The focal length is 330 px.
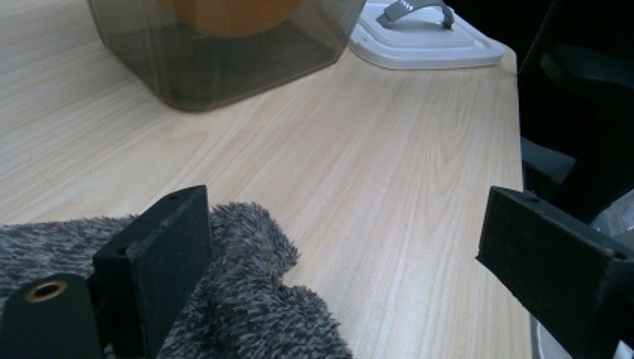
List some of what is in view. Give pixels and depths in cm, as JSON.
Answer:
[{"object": "bin", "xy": [151, 68], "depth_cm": 22.0}]

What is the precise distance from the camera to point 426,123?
302mm

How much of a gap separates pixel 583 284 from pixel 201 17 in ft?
0.67

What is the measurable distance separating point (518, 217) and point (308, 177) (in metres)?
0.15

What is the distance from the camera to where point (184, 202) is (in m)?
0.07

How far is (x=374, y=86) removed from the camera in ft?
1.06

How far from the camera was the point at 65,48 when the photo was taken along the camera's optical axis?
0.815 ft

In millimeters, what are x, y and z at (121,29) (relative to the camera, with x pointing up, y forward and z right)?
(103, 220, -134)

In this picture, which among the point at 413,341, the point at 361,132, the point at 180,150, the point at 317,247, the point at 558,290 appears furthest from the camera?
the point at 361,132

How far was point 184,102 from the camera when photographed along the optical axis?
0.23 m

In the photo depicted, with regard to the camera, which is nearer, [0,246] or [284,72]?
[0,246]

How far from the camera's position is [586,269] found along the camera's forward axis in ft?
0.21

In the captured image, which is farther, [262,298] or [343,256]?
[343,256]

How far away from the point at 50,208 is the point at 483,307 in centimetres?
24.3

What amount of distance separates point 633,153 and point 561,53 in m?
0.16

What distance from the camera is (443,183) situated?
0.25m

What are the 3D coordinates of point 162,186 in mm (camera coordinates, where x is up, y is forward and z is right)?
(-4, 190, -91)

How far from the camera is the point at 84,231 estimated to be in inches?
5.35
